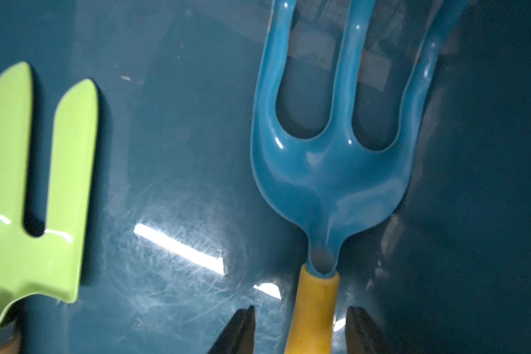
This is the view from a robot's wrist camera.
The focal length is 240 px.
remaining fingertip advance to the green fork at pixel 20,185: 21 mm.
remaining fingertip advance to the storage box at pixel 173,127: 35 mm.
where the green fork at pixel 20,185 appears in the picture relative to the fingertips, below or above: Above.
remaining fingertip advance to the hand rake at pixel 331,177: 28 mm.
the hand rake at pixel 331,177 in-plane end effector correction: Right: 15 mm and up: 48 mm.
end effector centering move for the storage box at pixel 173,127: Left: 51 mm and up: 66 mm.
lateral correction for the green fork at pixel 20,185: Left.
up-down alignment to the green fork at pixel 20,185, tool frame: Up: 47 mm.
